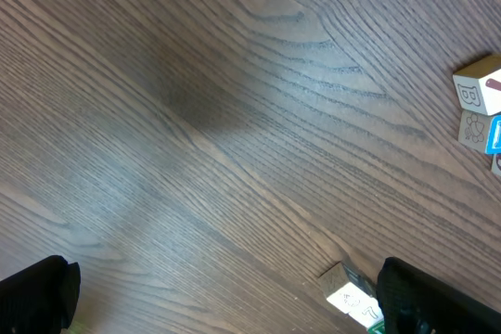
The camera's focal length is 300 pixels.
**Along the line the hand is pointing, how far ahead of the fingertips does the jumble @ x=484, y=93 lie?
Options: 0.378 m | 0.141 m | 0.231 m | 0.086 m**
0.141 m

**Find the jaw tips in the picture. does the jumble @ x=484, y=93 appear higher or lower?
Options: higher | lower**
higher

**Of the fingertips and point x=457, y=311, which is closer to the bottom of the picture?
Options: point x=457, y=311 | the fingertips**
point x=457, y=311

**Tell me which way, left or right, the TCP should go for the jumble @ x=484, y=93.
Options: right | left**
right

